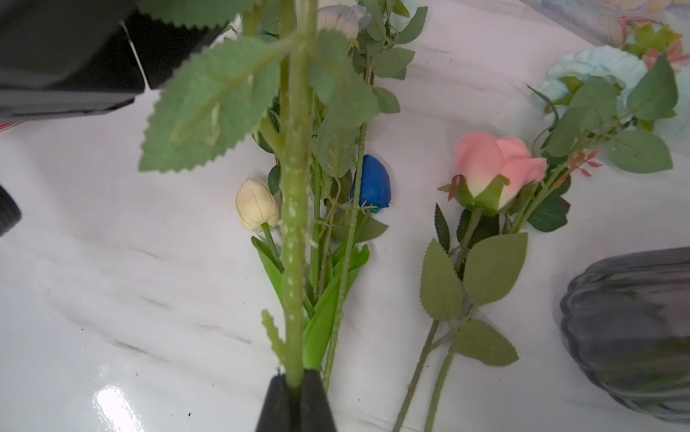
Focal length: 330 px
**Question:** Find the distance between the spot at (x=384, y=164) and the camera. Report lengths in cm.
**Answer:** 32.3 centimetres.

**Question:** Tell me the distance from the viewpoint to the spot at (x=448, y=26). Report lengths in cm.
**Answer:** 39.9 centimetres.

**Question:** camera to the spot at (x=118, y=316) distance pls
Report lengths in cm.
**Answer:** 24.3 centimetres.

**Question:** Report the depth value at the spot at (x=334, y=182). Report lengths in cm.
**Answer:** 27.7 centimetres.

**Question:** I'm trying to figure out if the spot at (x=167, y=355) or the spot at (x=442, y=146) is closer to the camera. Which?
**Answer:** The spot at (x=167, y=355).

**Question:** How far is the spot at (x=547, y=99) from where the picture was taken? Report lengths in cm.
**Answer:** 32.3 centimetres.

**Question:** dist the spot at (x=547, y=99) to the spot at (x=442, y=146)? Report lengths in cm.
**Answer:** 9.1 centimetres.

